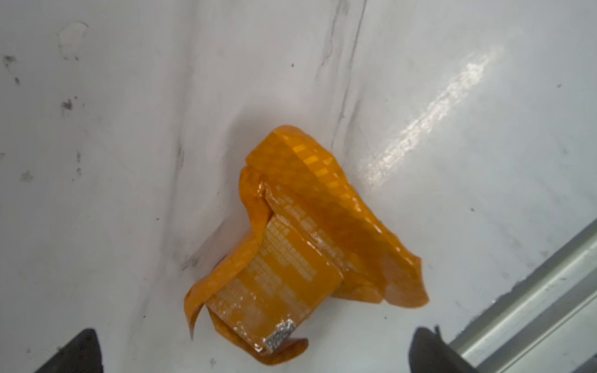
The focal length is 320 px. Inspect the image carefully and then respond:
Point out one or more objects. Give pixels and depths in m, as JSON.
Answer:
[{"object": "aluminium rail", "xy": [593, 308], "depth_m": 0.144}]

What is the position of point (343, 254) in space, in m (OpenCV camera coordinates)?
(0.014, 0.020, 0.108)

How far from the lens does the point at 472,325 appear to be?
0.141 m

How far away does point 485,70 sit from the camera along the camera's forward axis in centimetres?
11.5

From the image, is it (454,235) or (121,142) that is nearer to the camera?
(121,142)

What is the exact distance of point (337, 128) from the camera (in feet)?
0.375

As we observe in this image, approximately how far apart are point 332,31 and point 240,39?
3.1 centimetres

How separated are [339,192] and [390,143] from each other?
34mm

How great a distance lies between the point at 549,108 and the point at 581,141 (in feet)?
0.055

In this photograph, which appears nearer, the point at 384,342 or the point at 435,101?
the point at 435,101

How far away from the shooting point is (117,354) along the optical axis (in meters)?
0.128

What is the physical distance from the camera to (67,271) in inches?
4.62

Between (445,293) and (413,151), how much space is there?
55 millimetres

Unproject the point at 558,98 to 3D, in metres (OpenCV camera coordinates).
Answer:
(0.087, -0.029, 0.120)

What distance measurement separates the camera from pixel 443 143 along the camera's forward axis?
12.0 centimetres

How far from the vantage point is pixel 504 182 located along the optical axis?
0.126 meters

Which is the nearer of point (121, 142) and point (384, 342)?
point (121, 142)

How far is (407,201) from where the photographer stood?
12.4cm
